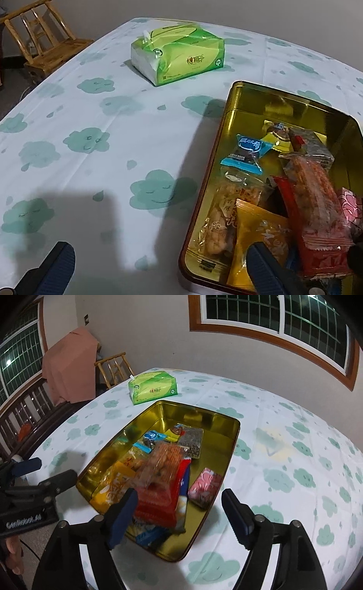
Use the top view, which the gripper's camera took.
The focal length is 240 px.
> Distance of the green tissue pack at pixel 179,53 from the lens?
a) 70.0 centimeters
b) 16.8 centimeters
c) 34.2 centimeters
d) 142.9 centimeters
c
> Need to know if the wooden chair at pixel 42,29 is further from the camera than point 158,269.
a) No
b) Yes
b
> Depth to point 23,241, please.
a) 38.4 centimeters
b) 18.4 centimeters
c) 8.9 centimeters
b
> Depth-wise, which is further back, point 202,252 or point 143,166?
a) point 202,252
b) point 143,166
b
